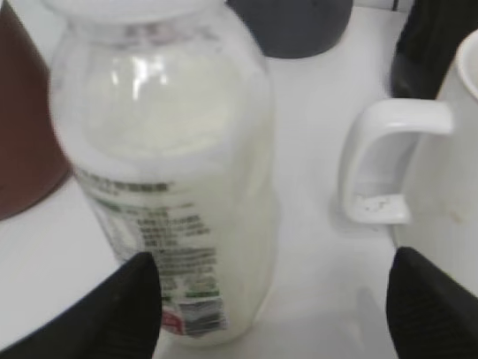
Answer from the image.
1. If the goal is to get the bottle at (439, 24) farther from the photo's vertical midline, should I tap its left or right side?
left
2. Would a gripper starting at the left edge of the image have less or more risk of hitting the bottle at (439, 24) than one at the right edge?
less
